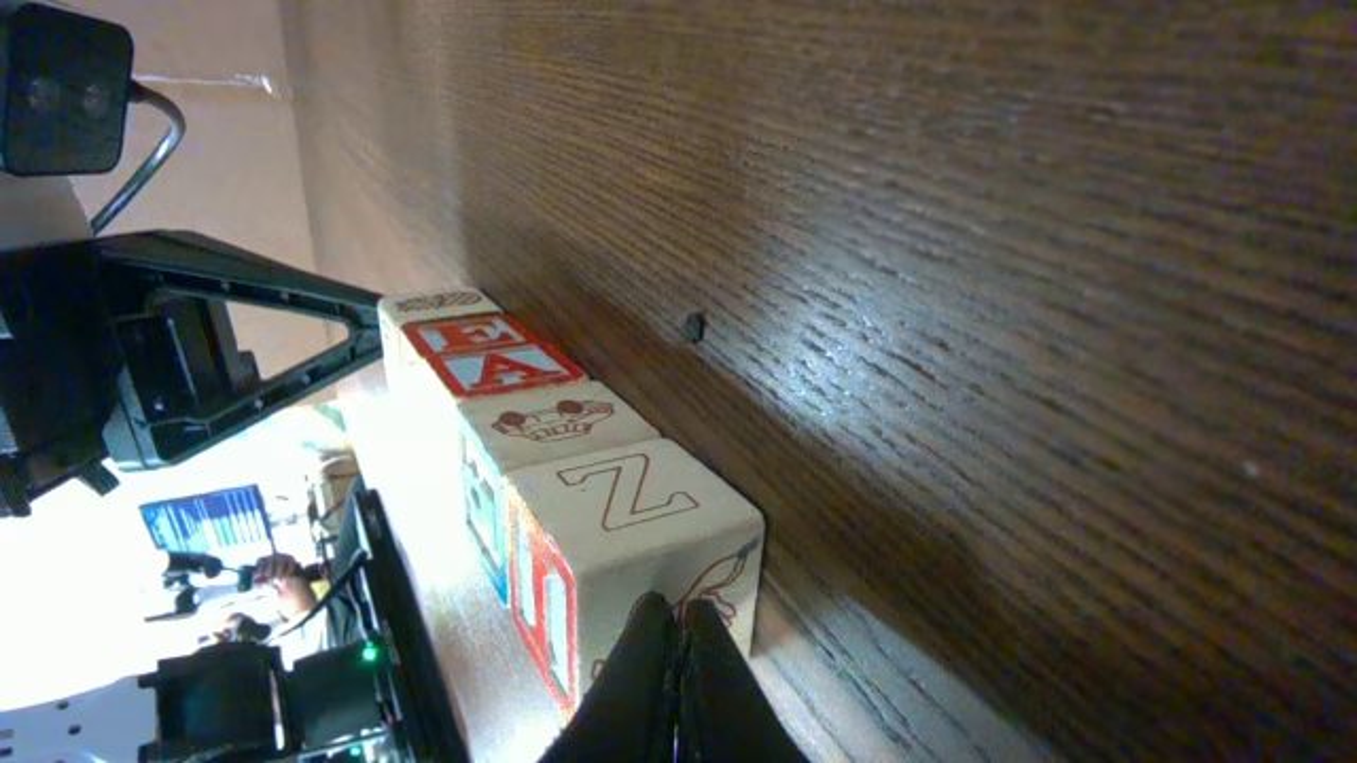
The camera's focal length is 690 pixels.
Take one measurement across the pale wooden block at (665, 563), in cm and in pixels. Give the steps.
Actual span ≈ 4.1 cm
Endpoints: (512, 598), (762, 542)
Span in the image = √((762 − 512)² + (598 − 542)²) = 256 px
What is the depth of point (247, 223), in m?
0.796
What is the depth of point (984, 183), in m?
0.063
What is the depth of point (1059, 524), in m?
0.062
